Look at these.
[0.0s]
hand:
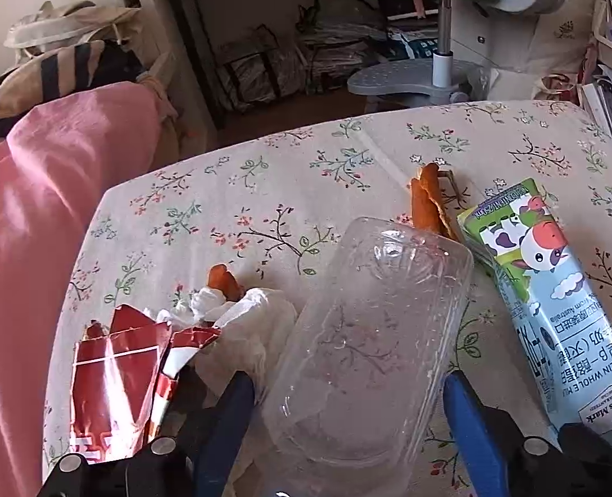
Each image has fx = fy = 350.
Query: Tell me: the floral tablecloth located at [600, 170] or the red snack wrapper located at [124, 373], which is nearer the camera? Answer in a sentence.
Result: Of the red snack wrapper located at [124, 373] and the floral tablecloth located at [600, 170], the one nearer the lens is the red snack wrapper.
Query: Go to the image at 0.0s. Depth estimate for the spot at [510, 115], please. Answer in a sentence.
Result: Looking through the camera, the spot at [510, 115] is about 25.9 centimetres away.
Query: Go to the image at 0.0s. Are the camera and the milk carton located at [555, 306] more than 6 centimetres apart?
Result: yes
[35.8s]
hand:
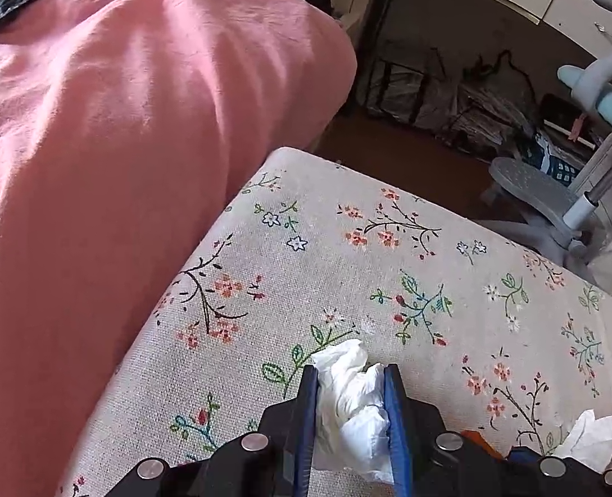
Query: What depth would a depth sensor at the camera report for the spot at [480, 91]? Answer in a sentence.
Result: The range from the camera to the spot at [480, 91] is 105.4 centimetres.
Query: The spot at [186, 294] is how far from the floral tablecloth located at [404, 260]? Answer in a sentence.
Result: The straight-line distance between the floral tablecloth located at [404, 260] and the spot at [186, 294] is 10.8 centimetres.
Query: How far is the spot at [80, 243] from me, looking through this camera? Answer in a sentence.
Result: The distance between the lens and the spot at [80, 243] is 12.2 centimetres.
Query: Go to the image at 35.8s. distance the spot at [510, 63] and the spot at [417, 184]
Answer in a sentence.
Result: The distance of the spot at [510, 63] from the spot at [417, 184] is about 73.4 centimetres.
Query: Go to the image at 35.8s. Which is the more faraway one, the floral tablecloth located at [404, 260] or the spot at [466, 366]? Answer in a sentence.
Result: Checking the floral tablecloth located at [404, 260] against the spot at [466, 366], the farther from the camera turns out to be the floral tablecloth located at [404, 260].
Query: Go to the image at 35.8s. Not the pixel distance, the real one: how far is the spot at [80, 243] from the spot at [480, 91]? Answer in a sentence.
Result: Taking depth into account, the spot at [80, 243] and the spot at [480, 91] are 130.7 centimetres apart.
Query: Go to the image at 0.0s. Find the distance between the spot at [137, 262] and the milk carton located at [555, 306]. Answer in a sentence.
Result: Going straight from the spot at [137, 262] to the milk carton located at [555, 306] covers 24.8 centimetres.
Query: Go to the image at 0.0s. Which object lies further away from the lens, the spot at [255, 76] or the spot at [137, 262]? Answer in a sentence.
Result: Of the spot at [255, 76] and the spot at [137, 262], the camera is farther from the spot at [255, 76].
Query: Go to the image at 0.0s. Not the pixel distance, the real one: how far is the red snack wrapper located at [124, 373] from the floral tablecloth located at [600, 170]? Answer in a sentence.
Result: Measured in 3D, the distance from the red snack wrapper located at [124, 373] to the floral tablecloth located at [600, 170] is 34.7 centimetres.
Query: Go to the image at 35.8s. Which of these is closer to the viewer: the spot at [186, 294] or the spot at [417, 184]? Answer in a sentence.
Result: For the spot at [186, 294] versus the spot at [417, 184], closer to the camera is the spot at [186, 294].
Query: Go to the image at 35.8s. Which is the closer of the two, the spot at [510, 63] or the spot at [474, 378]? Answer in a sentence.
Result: For the spot at [510, 63] versus the spot at [474, 378], closer to the camera is the spot at [474, 378].
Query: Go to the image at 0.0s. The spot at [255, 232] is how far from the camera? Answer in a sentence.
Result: The depth at the spot at [255, 232] is 22.4 centimetres.
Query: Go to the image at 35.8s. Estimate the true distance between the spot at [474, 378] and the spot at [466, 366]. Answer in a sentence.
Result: Measured in 3D, the distance from the spot at [474, 378] to the spot at [466, 366] is 0.7 centimetres.
